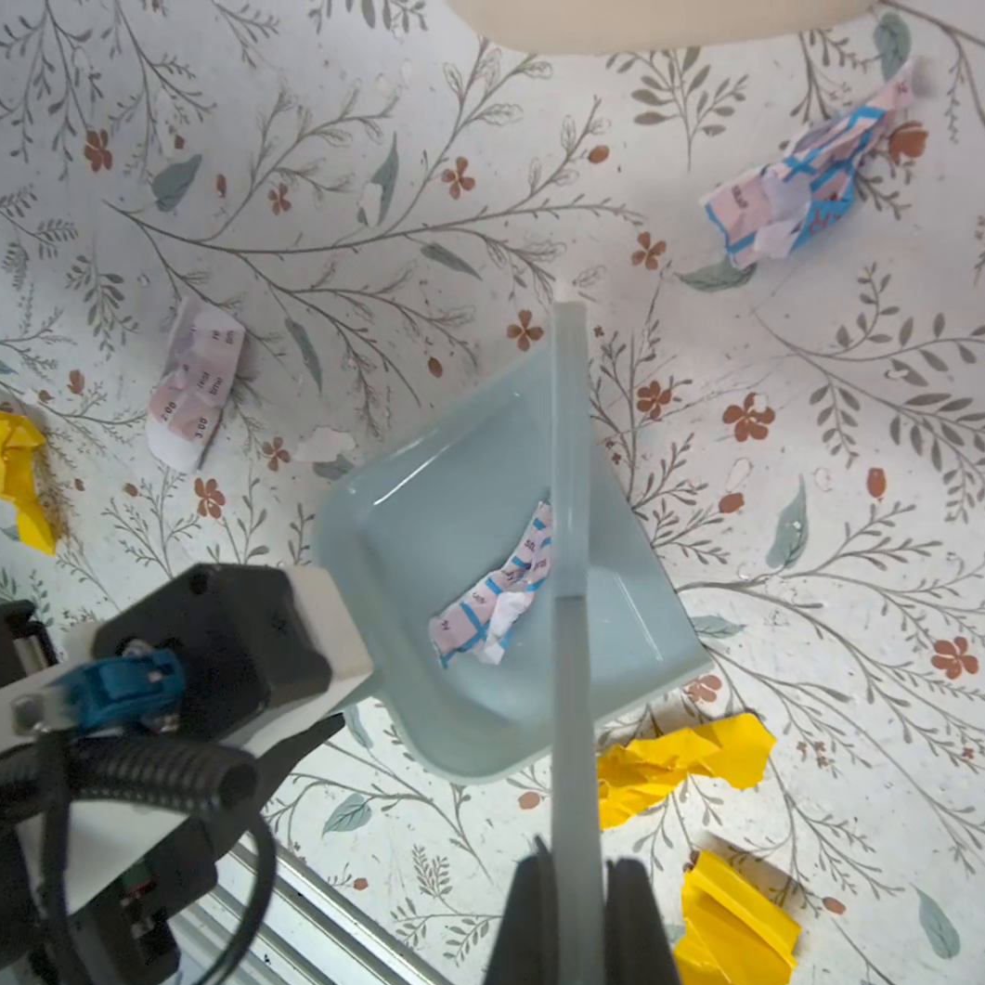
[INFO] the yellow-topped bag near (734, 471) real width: not in view
